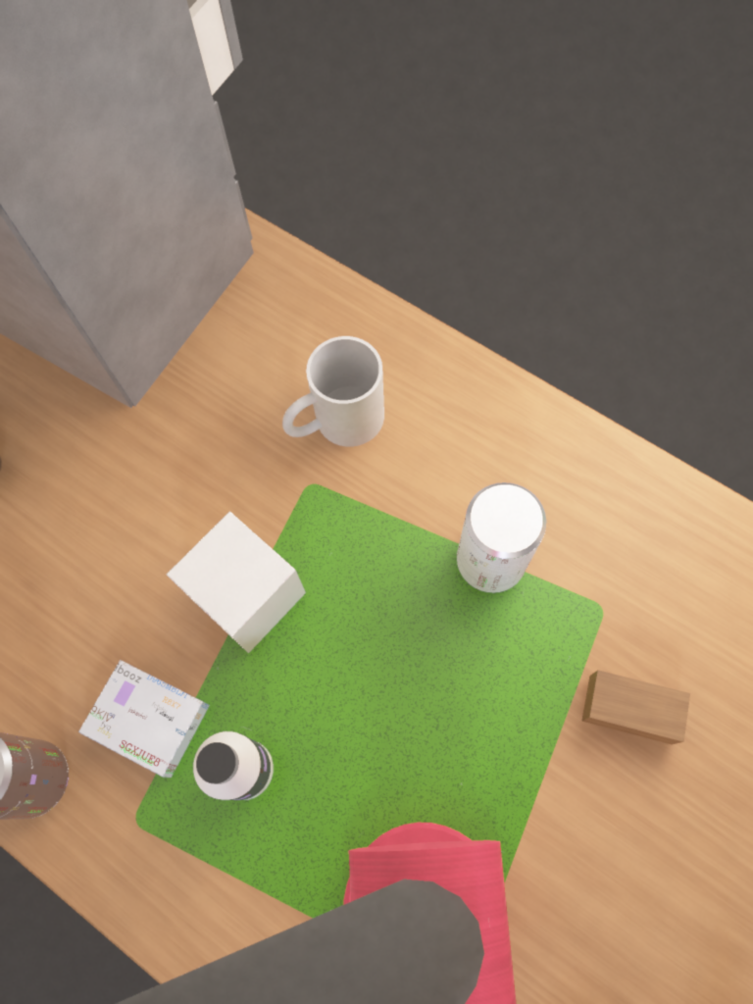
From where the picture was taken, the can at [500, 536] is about 67.1 centimeters away.
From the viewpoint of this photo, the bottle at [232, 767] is 61.7 centimeters away.
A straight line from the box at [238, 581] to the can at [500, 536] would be 22.4 centimeters long.
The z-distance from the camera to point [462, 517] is 80.7 centimeters.
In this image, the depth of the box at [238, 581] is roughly 70.6 centimeters.
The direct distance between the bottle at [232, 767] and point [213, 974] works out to 39.3 centimeters.
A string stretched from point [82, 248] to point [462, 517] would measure 41.2 centimeters.
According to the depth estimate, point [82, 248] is 66.6 centimeters from the camera.
